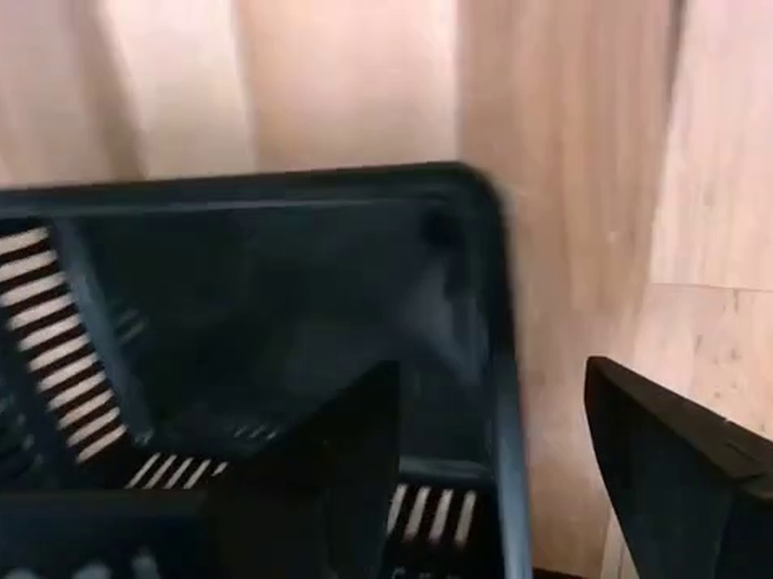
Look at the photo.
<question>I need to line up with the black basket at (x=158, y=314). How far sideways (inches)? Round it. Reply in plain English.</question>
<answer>In the left-right direction, the black basket at (x=158, y=314) is displaced from the claw by 4 inches left.</answer>
